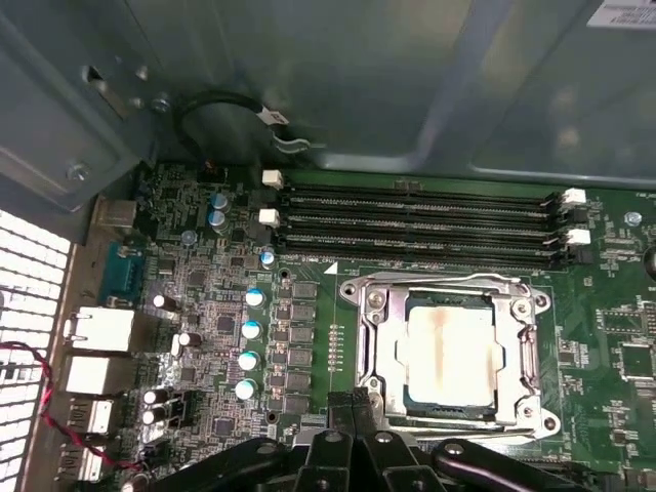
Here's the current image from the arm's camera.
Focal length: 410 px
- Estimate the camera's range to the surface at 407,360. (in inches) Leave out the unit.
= 7.2
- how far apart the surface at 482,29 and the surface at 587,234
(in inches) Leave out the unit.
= 4.6
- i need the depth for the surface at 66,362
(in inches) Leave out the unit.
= 6.3
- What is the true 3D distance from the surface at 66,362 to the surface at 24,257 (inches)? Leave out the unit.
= 1.9
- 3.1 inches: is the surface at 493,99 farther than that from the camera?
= yep
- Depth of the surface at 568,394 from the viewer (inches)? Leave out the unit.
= 7.4
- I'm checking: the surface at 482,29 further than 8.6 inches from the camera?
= nope
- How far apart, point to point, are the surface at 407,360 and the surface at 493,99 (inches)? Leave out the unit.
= 4.5
